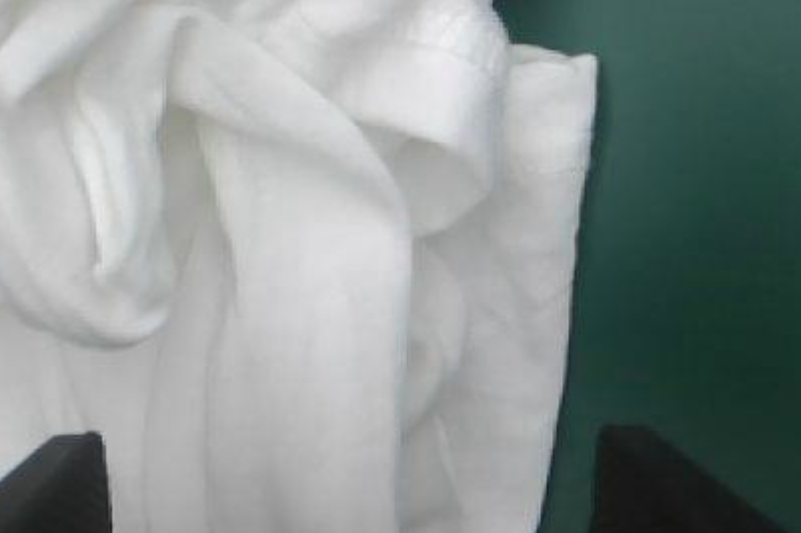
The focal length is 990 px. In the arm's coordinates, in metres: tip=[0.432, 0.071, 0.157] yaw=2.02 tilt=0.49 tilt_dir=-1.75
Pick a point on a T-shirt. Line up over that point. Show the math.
T-shirt: at (253, 249)
Spot straight below the gripper: (469, 395)
Error right in the image ≈ -0.025 m
Error up in the image ≈ 0.028 m
Image right, in the arm's axes = (cos(yaw), sin(yaw)) = (cos(2.02), sin(2.02)) = (-0.434, 0.901)
Image up, in the arm's axes = (-sin(yaw), cos(yaw)) = (-0.901, -0.434)
Move = error right * image right + error up * image up = -0.025 * (-0.434, 0.901) + 0.028 * (-0.901, -0.434) = (-0.014, -0.035) m
Target = tip + move = (0.432, 0.071) + (-0.014, -0.035) = (0.418, 0.036) m
Distance to move = sqrt((-0.014)^2 + (-0.035)^2) = 0.038 m
Already lined up (within 0.02 m)? 0.038 >= 0.02, so no
